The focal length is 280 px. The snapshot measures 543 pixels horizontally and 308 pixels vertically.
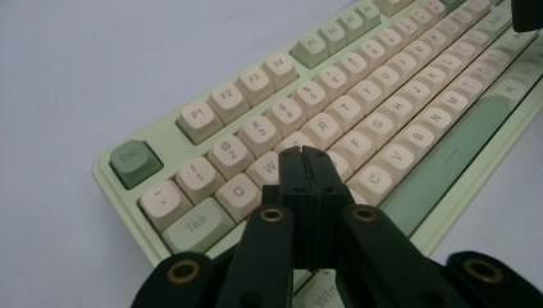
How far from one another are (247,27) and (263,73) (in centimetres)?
11.0

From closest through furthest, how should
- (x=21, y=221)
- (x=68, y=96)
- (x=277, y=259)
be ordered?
(x=277, y=259)
(x=21, y=221)
(x=68, y=96)

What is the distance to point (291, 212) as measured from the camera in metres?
0.070

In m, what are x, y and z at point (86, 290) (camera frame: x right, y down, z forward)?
(-0.090, 0.066, 0.134)

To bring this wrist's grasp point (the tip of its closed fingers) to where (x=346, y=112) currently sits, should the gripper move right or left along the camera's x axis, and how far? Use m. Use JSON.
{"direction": "right", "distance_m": 0.031}

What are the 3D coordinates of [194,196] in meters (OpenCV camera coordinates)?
(-0.035, 0.019, 0.126)

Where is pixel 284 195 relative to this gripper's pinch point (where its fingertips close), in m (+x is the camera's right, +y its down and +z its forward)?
(-0.006, 0.004, -0.039)

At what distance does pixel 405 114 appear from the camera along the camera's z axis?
15.3cm

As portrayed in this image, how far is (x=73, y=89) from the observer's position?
20.4 cm

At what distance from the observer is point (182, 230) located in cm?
11.7

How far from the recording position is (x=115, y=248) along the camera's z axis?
14.4 centimetres

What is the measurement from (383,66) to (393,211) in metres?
0.094

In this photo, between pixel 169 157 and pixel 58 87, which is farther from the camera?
pixel 58 87

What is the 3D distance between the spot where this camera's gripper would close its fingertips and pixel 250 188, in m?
0.026

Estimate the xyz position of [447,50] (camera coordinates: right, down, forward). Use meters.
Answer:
(0.119, -0.070, 0.187)

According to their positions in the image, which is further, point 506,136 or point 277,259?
point 506,136

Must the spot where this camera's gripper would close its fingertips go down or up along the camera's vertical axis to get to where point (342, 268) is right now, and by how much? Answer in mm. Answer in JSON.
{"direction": "down", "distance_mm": 22}

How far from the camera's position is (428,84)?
0.547 feet

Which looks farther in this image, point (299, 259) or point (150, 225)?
point (150, 225)

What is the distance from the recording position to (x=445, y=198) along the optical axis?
0.438ft

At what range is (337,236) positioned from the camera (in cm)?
7.3

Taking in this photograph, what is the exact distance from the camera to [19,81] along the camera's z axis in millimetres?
208

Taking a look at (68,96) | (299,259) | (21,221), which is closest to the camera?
(299,259)

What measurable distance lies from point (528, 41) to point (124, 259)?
291 millimetres

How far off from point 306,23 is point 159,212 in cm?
20.7

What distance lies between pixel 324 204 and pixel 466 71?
0.167 metres

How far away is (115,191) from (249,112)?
0.077 meters
